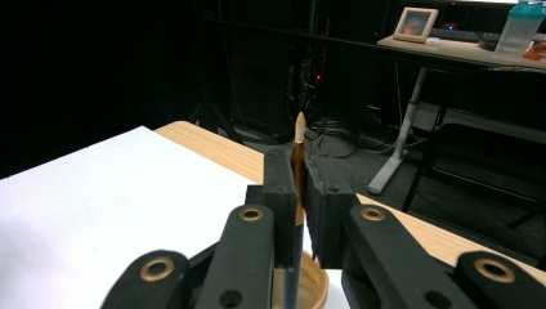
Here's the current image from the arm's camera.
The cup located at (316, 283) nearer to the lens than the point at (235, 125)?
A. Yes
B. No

A.

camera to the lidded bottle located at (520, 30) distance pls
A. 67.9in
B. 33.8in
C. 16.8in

B.

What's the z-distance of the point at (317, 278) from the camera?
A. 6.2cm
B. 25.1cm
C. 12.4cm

B.

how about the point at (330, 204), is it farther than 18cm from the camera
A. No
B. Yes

A.

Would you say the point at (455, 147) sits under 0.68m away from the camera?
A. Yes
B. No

B.

